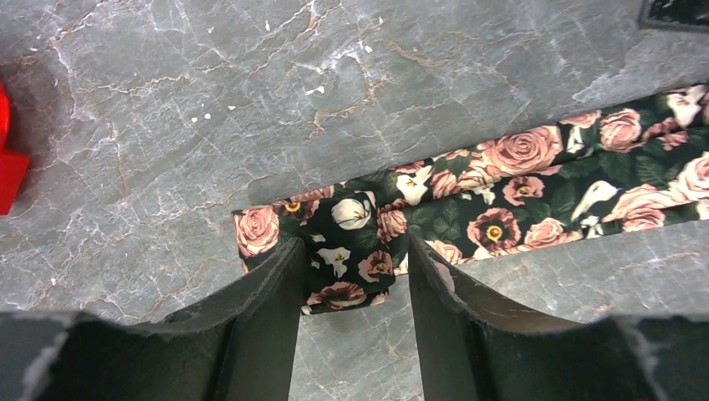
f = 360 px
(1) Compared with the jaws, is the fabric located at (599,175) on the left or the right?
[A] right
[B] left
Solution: A
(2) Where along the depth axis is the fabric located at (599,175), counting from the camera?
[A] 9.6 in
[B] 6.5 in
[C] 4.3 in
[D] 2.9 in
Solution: B
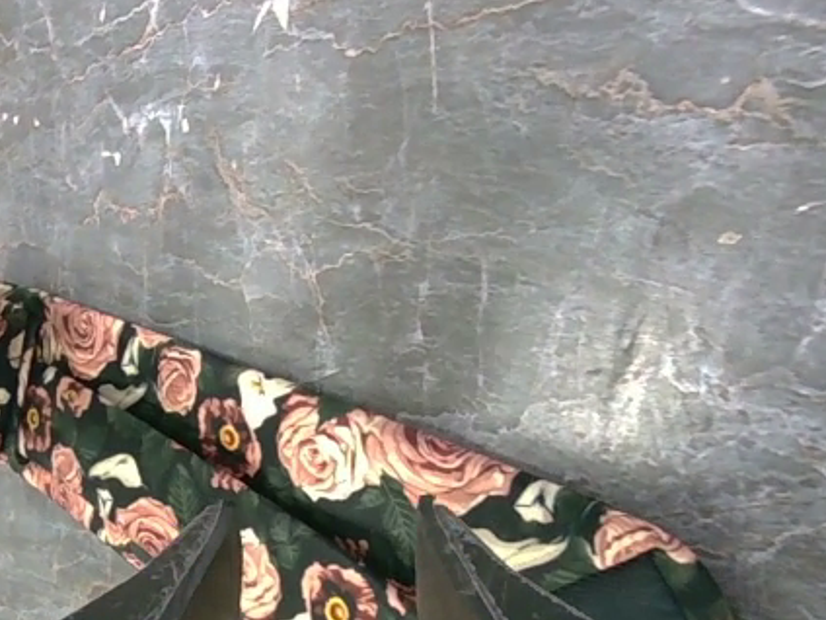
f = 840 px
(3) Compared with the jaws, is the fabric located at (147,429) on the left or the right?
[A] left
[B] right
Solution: A
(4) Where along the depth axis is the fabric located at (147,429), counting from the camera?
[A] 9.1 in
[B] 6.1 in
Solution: A
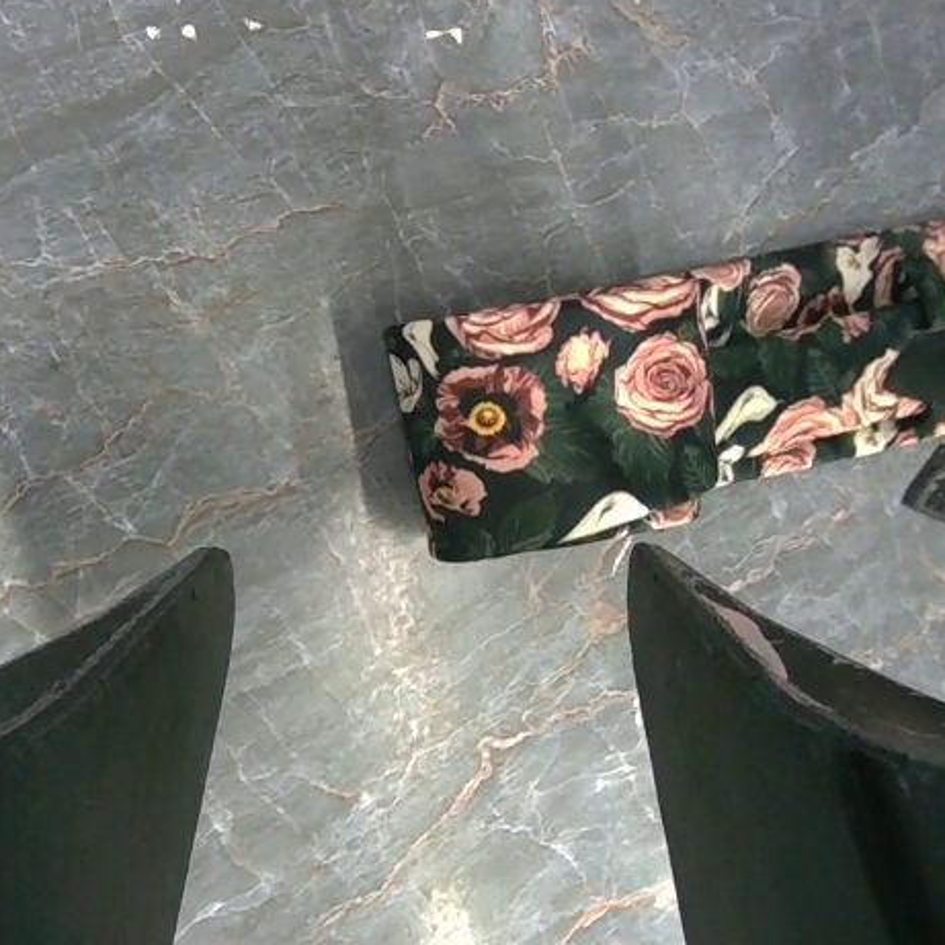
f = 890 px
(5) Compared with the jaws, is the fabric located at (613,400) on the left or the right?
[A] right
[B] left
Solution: A
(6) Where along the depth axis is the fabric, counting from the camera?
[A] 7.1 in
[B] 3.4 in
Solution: A
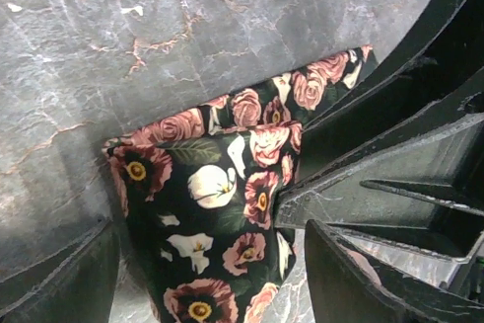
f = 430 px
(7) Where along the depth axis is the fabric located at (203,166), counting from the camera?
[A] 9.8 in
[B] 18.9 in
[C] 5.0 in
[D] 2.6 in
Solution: C
